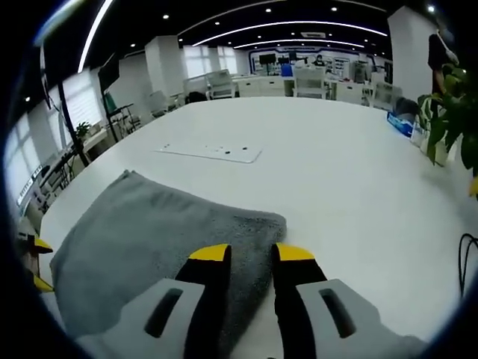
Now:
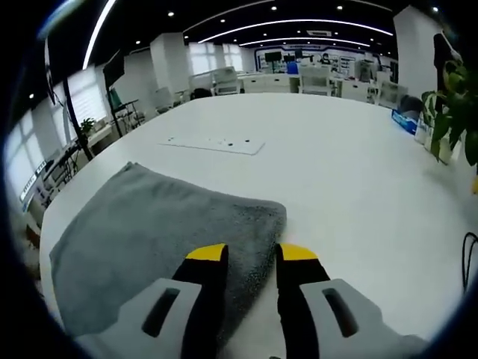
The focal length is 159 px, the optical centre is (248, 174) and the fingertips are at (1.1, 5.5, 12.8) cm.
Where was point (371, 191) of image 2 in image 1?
[368, 198]
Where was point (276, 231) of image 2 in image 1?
[276, 242]
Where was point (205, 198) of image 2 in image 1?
[205, 209]
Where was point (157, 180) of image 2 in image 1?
[155, 190]
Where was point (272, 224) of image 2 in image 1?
[273, 235]
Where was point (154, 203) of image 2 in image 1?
[154, 213]
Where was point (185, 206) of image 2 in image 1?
[185, 217]
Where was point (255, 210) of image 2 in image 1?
[256, 222]
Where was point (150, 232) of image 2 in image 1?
[151, 243]
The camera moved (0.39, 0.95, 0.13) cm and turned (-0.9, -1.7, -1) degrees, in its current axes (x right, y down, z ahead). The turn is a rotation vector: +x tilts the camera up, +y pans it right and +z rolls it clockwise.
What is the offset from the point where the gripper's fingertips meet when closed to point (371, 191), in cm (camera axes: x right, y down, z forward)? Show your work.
Match in image 1: (368, 198)
Lens distortion: too large to triangulate
Estimated depth ~ 16.1 cm
Right of the camera ~ 16.3 cm
Down from the camera ~ 2.3 cm
Offset = (right, down, depth) - fingertips = (16.3, 2.3, 16.1) - (1.1, 5.5, 12.8) = (15.2, -3.2, 3.3) cm
Between the fingers? no
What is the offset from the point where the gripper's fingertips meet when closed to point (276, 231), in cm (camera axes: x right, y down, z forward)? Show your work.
Match in image 1: (276, 242)
Lens distortion: small
Corrected for the turn = (276, 242) rotated by (0.9, 1.7, 1) degrees = (280, 240)
Parallax in y = 240 - 231 = 9 px, too small to triangulate
Estimated depth ~ 13.3 cm
Right of the camera ~ 2.5 cm
Down from the camera ~ 5.1 cm
Offset = (right, down, depth) - fingertips = (2.5, 5.1, 13.3) - (1.1, 5.5, 12.8) = (1.4, -0.4, 0.5) cm
Between the fingers? maybe
